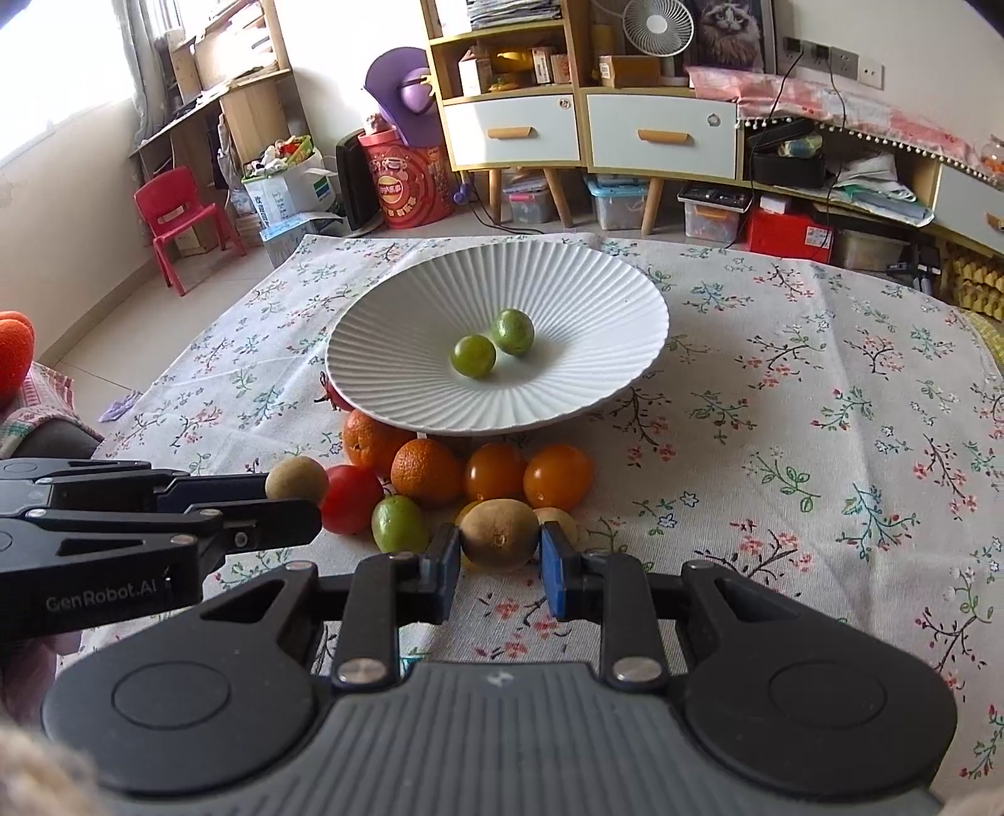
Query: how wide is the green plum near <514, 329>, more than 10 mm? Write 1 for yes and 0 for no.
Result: 1
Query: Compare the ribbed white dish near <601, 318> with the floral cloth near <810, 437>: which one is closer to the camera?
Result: The floral cloth
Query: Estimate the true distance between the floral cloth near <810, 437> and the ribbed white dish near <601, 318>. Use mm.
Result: Around 151 mm
